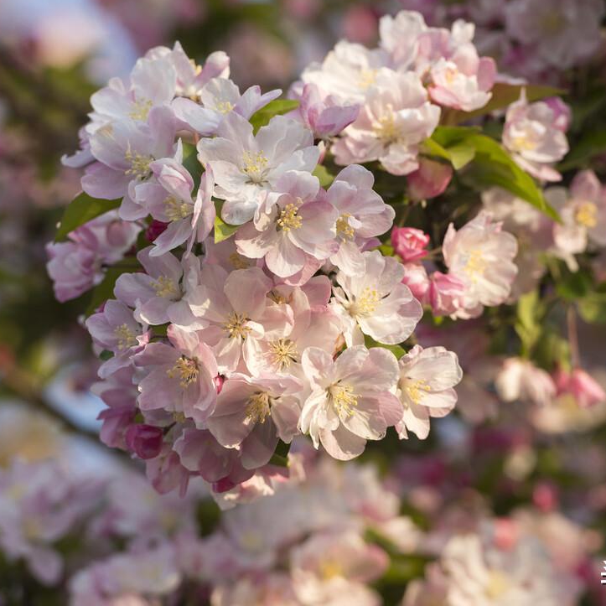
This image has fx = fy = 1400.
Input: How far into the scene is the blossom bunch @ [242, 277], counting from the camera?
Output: around 421 mm
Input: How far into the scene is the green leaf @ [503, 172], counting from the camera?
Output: around 492 mm
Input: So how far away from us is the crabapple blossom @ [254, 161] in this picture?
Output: around 432 mm
